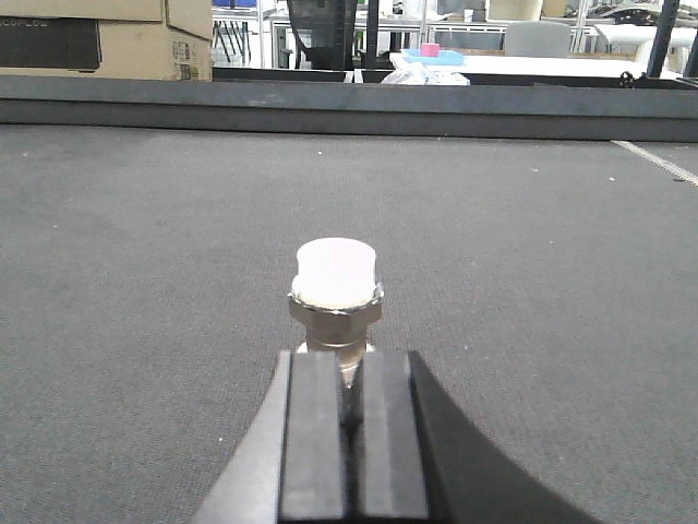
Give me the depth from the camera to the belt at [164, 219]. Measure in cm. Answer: It's roughly 56.3 centimeters from the lens.
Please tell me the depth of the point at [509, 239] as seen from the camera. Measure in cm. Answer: 53.2 centimeters from the camera.
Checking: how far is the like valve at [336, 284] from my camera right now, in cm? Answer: Close to 23.0 centimeters.
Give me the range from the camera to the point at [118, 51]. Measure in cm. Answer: It's roughly 87.3 centimeters from the lens.
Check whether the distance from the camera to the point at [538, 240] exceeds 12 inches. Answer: Yes.
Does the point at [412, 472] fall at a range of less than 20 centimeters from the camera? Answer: Yes.
